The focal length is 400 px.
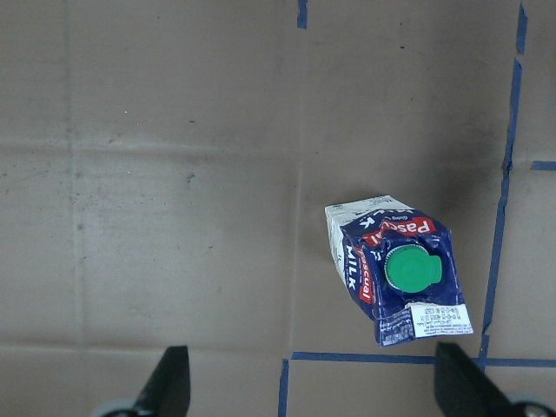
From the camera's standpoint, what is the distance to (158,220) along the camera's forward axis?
459mm

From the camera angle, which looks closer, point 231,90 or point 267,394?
point 231,90

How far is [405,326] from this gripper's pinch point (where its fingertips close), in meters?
0.14

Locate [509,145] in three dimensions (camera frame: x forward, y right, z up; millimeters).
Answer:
(448, 257, 72)

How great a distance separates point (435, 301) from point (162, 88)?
0.34 metres

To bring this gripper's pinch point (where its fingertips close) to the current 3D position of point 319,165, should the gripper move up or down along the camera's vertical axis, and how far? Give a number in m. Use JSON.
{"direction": "up", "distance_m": 0.107}

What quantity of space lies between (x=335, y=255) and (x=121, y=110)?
11.00 inches

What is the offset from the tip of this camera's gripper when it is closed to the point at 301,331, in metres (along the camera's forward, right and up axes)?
(0.319, 0.015, -0.087)

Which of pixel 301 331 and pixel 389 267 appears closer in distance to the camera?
pixel 389 267

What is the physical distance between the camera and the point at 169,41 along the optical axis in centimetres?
43.0

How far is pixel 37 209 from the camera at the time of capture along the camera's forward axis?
0.46 metres

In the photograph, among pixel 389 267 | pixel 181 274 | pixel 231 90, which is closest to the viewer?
pixel 389 267

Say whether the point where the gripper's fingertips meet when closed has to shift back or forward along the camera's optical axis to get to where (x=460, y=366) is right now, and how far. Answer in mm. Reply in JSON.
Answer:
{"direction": "back", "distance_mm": 35}

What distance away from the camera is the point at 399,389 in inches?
19.37

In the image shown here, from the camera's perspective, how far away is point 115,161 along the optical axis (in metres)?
0.45

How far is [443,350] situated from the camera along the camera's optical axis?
0.14m

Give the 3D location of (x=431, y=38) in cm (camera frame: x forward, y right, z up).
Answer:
(43.1, 16.3, 18.4)

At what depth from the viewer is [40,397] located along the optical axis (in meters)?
0.49

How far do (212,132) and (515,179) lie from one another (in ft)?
1.13

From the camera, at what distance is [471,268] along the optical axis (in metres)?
0.47

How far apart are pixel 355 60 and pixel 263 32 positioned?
0.338ft

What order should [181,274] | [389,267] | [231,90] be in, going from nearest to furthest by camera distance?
[389,267] < [231,90] < [181,274]

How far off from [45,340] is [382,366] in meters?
0.41

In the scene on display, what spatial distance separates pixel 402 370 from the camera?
1.602 feet

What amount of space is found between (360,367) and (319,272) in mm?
129

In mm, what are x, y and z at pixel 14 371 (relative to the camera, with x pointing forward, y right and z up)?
(485, -321, -196)
